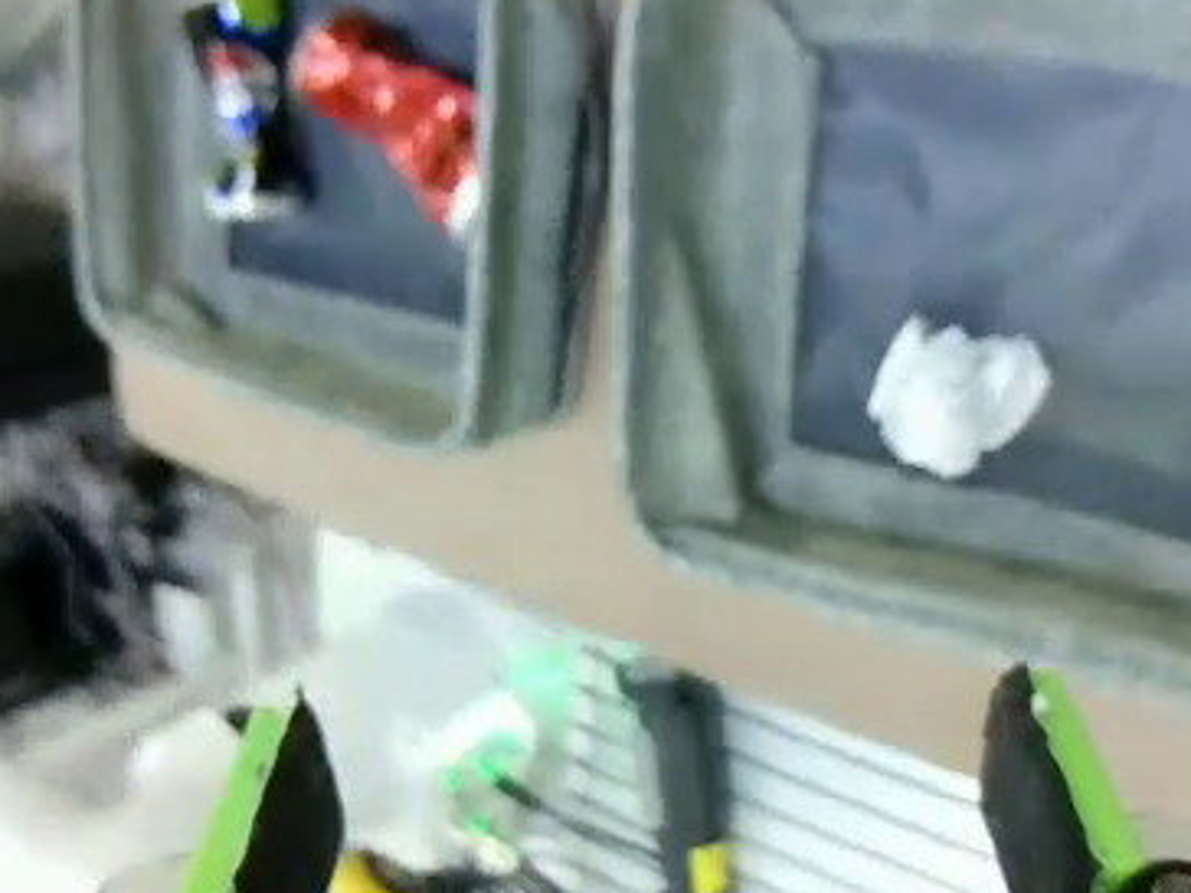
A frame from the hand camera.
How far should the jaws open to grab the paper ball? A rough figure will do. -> Around 6 centimetres
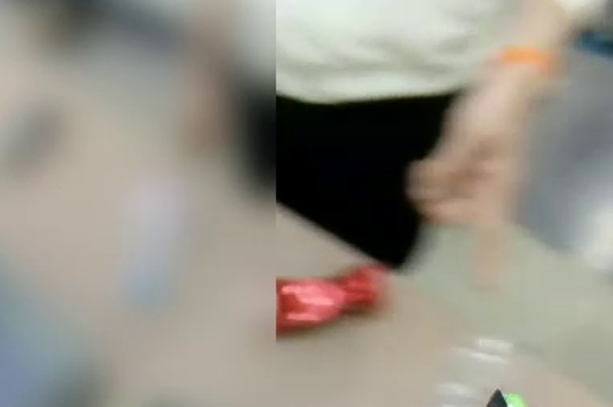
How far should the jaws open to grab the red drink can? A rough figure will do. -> Around 4 centimetres
